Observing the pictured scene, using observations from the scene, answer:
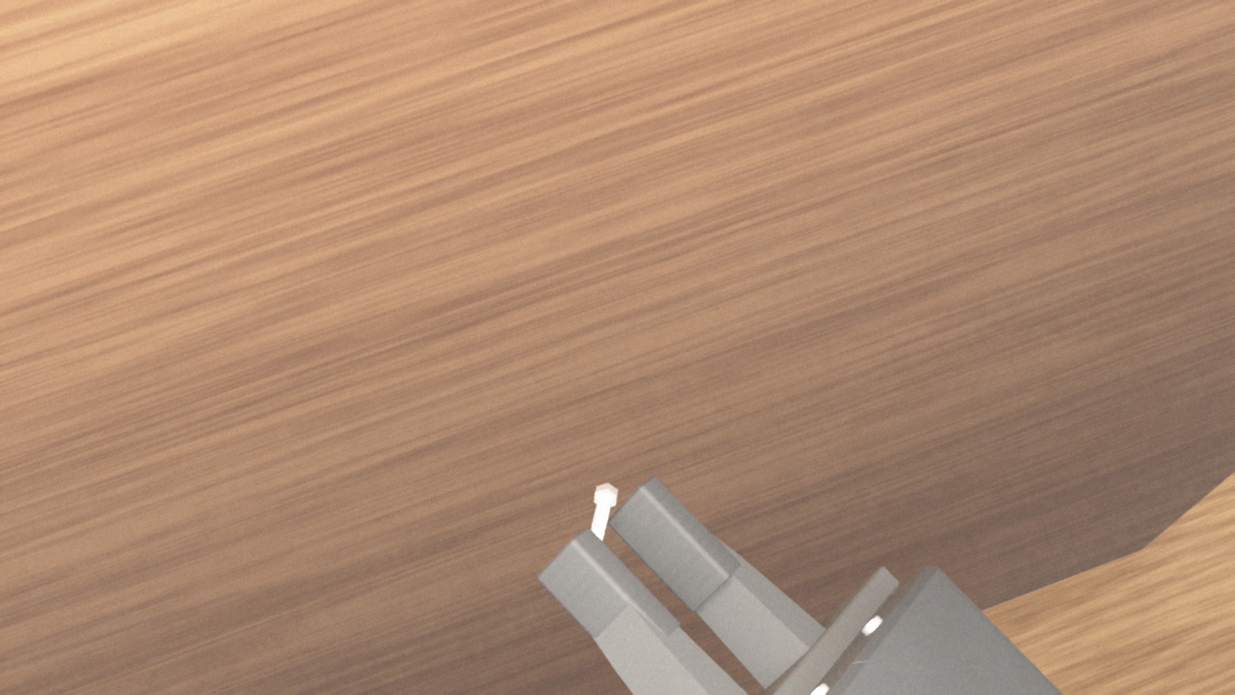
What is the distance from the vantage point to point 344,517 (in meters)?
0.61

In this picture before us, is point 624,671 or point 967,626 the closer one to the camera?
point 624,671

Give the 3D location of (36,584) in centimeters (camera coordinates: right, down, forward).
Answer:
(-17.9, 7.3, 56.1)

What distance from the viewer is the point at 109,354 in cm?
42.9

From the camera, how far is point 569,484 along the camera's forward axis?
2.235 feet

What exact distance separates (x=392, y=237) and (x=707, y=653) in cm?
78.5

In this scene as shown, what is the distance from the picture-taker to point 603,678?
3.654ft

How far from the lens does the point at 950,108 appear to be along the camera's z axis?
481 mm

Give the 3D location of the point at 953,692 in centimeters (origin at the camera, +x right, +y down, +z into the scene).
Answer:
(6.8, 7.0, 37.1)

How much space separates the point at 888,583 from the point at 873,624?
0.135 feet

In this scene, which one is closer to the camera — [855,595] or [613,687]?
[855,595]

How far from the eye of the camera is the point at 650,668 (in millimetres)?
363

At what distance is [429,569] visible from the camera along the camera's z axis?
2.360 ft

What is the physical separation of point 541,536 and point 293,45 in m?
0.42

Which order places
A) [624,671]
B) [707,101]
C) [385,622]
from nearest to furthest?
[624,671] < [707,101] < [385,622]

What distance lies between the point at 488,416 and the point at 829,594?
23.83 inches

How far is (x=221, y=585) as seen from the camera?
24.99 inches

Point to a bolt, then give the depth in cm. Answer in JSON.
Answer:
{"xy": [604, 504], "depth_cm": 39.1}
